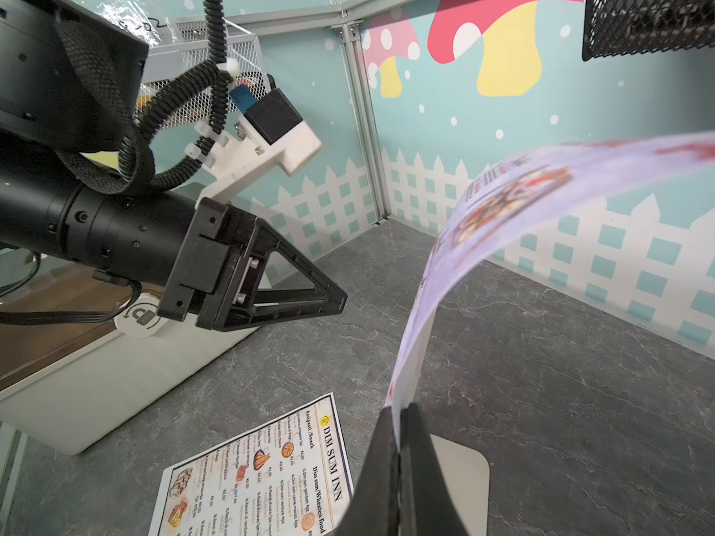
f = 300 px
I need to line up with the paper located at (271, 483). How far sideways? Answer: 14.4 centimetres left
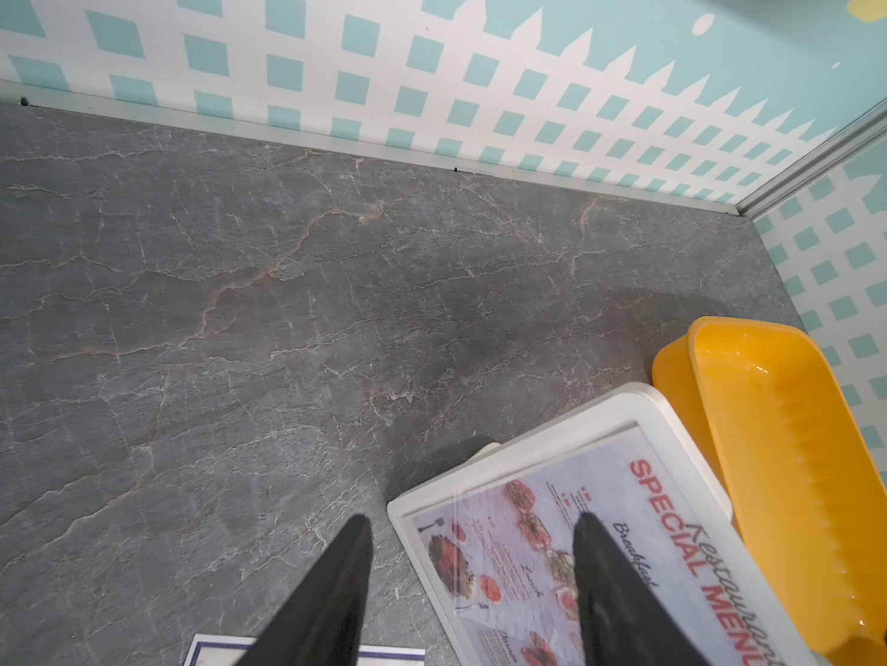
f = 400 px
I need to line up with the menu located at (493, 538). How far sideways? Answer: 1.4 centimetres right
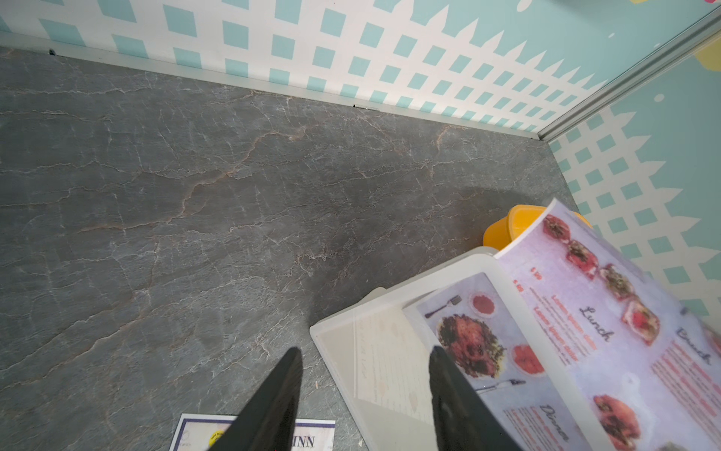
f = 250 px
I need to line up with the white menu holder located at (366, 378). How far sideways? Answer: 0.3 centimetres right
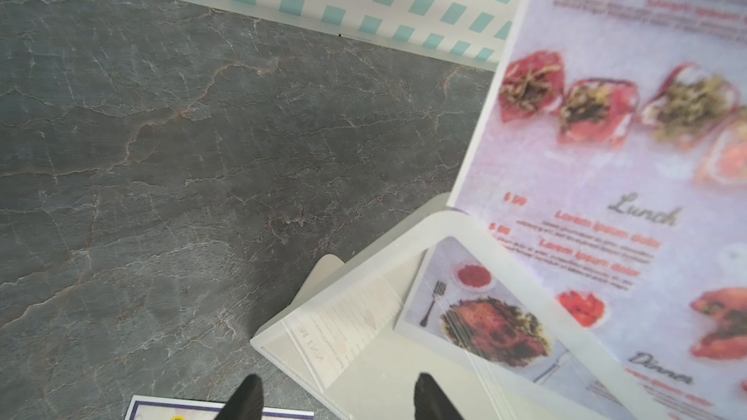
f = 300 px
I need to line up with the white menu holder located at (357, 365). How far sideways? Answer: 1.4 centimetres right
